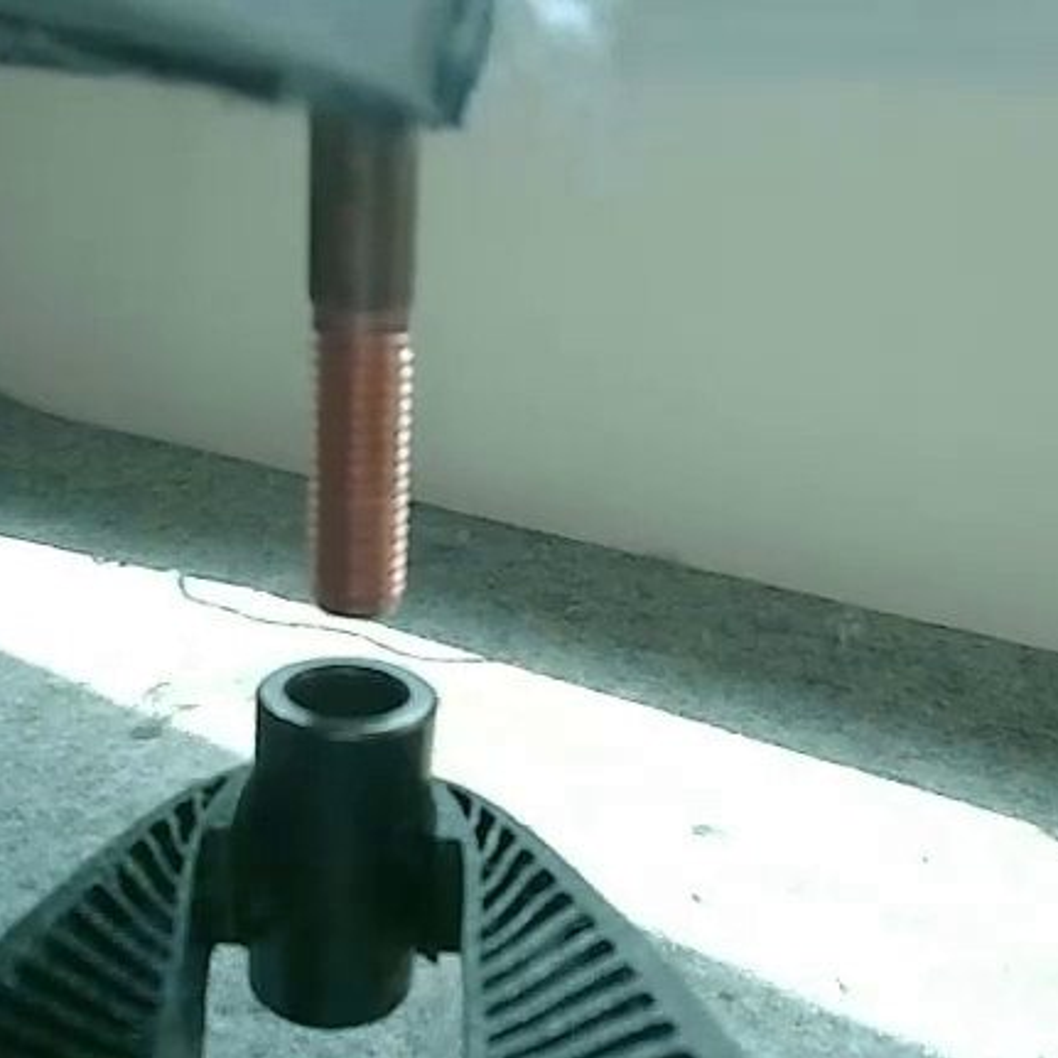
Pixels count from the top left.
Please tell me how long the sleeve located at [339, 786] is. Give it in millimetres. Around 40mm
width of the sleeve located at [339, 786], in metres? Around 0.02m
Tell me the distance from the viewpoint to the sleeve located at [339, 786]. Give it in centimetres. Around 11cm
